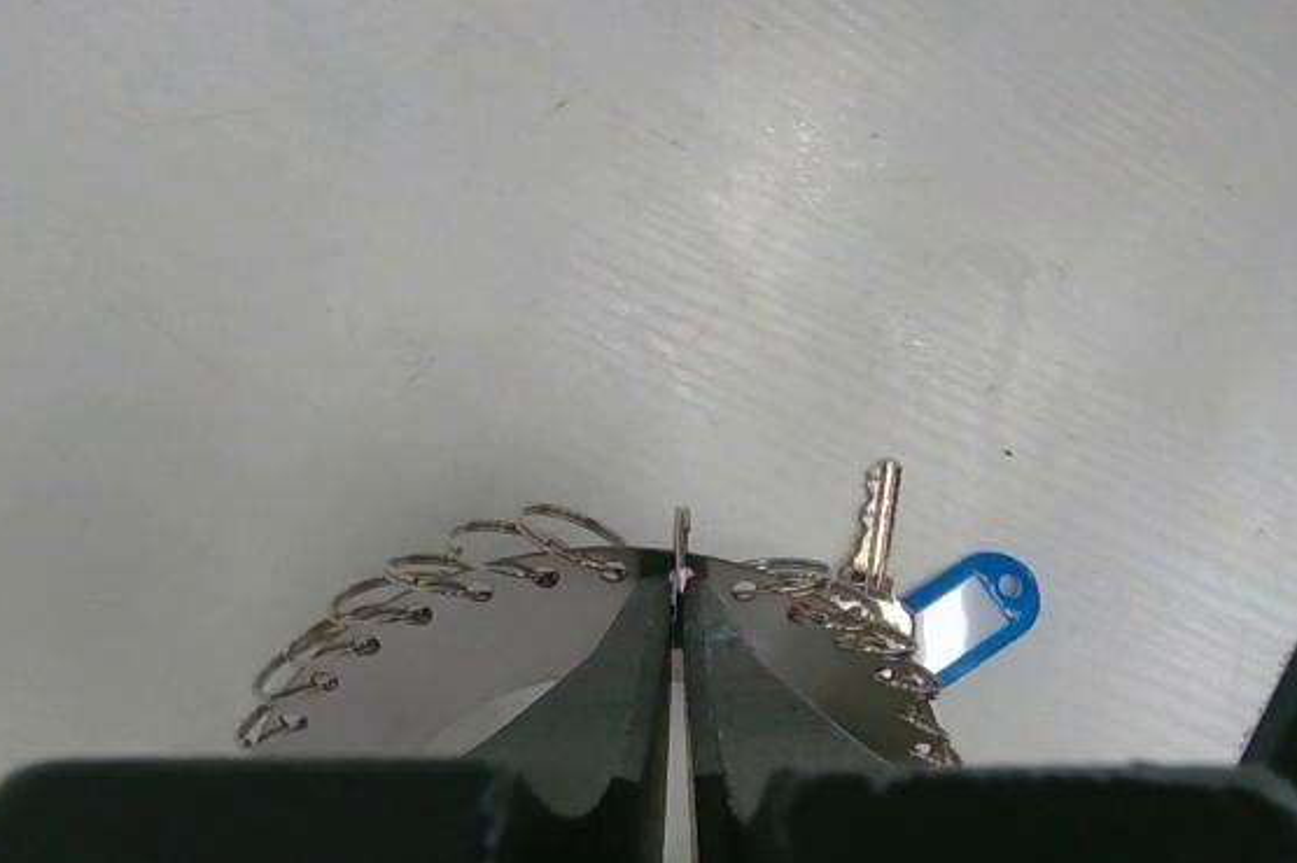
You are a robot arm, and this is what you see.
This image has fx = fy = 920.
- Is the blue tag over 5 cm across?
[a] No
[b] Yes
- [a]
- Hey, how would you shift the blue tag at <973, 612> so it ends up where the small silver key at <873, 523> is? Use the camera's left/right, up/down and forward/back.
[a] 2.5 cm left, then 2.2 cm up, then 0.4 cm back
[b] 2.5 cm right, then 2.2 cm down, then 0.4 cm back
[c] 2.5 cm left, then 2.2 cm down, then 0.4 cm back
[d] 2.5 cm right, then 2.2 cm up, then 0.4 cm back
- [a]
